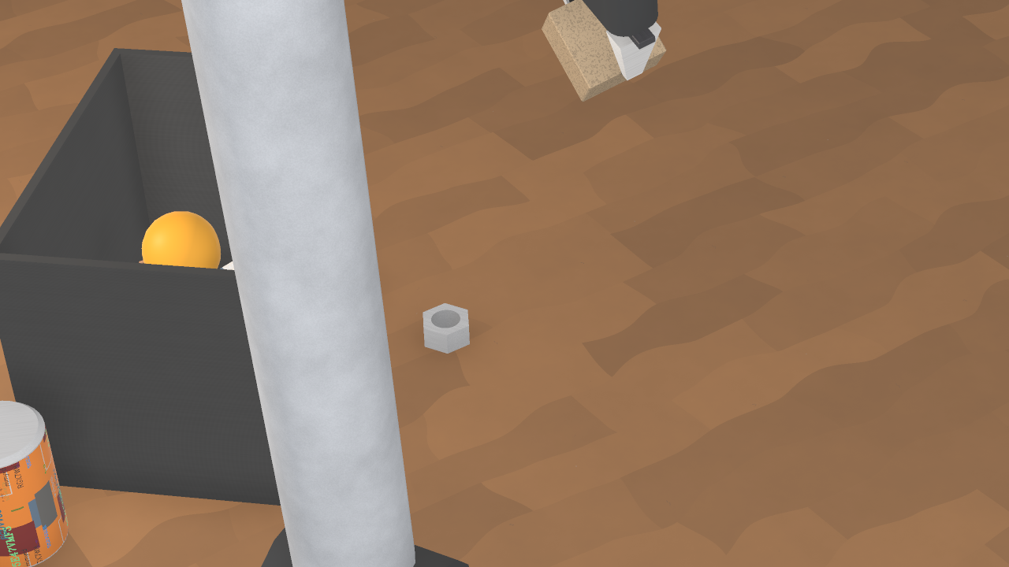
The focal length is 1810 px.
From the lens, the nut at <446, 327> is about 157cm away.
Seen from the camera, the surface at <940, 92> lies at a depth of 186cm.
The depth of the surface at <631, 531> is 137cm.
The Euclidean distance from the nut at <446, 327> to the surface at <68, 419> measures 35cm.
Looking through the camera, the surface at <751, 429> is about 145cm away.
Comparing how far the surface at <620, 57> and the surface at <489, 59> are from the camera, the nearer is the surface at <620, 57>.
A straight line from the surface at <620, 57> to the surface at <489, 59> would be 74cm long.
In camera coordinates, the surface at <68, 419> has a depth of 137cm.
